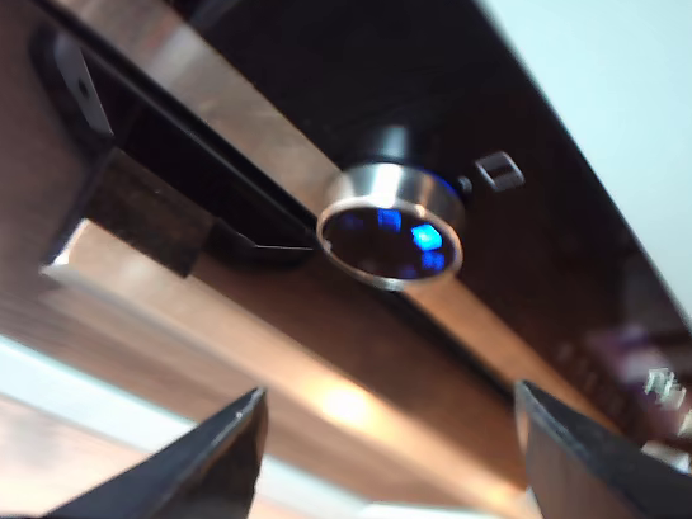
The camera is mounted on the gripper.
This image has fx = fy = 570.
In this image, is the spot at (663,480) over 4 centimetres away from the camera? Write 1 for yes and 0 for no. 1
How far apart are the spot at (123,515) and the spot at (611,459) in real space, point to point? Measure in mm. 74
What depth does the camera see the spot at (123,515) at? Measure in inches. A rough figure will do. 3
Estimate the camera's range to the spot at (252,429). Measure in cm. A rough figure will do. 12
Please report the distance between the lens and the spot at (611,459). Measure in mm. 90
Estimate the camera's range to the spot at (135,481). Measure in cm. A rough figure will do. 9
